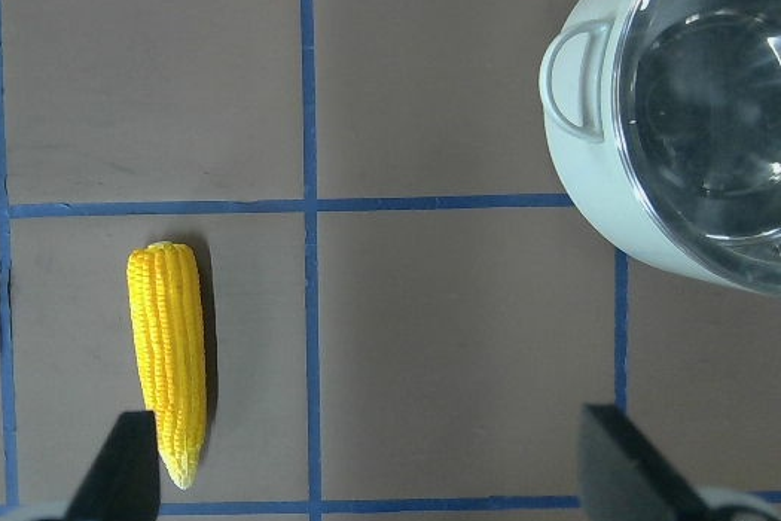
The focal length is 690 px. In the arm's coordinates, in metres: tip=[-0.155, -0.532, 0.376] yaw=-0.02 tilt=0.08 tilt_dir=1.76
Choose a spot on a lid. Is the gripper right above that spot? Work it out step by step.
Lid: pixel (696, 115)
Where the gripper would land: (333, 238)
Error right in the picture ≈ 0.262 m
Error up in the picture ≈ 0.090 m
Picture right, in the arm's axes = (cos(yaw), sin(yaw)) = (cos(-0.02), sin(-0.02)) = (1.000, -0.020)
Picture up, in the arm's axes = (-sin(yaw), cos(yaw)) = (0.020, 1.000)
Move = error right * picture right + error up * picture up = 0.262 * (1.000, -0.020) + 0.090 * (0.020, 1.000) = (0.264, 0.085) m
Target = tip + move = (-0.155, -0.532) + (0.264, 0.085) = (0.109, -0.447) m
Distance to move = sqrt(0.264^2 + 0.085^2) = 0.277 m
Lined up (within 0.02 m)? 0.277 >= 0.02, so no
